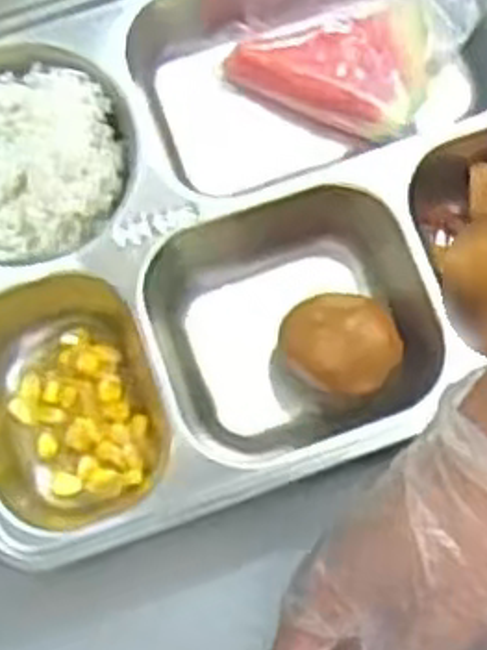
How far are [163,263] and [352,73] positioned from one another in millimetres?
123

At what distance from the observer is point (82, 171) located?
50.6 cm

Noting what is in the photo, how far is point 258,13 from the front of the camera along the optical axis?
537mm

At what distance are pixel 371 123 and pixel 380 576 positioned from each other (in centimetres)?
20.4

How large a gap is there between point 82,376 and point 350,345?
113mm

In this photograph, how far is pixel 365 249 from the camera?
0.53 m

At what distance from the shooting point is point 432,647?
15.91 inches

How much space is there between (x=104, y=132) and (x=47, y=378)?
0.353 ft

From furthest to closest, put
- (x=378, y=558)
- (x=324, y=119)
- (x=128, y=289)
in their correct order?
(x=324, y=119) → (x=128, y=289) → (x=378, y=558)

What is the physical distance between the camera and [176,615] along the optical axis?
0.51 m

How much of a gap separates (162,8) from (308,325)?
15.3 cm

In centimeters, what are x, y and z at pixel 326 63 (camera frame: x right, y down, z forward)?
(3.7, -11.6, 53.2)

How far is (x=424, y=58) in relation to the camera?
20.70 inches

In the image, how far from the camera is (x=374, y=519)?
0.42 m

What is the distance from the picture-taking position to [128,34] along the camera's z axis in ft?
1.69

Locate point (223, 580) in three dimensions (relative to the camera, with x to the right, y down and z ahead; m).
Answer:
(-0.009, 0.104, 0.513)

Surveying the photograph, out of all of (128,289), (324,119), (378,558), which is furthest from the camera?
(324,119)

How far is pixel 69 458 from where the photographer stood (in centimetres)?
50.8

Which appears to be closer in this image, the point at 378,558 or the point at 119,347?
the point at 378,558

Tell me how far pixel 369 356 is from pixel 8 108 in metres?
0.18

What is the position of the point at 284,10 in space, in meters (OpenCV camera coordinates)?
(0.018, -0.141, 0.535)

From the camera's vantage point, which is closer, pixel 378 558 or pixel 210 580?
pixel 378 558
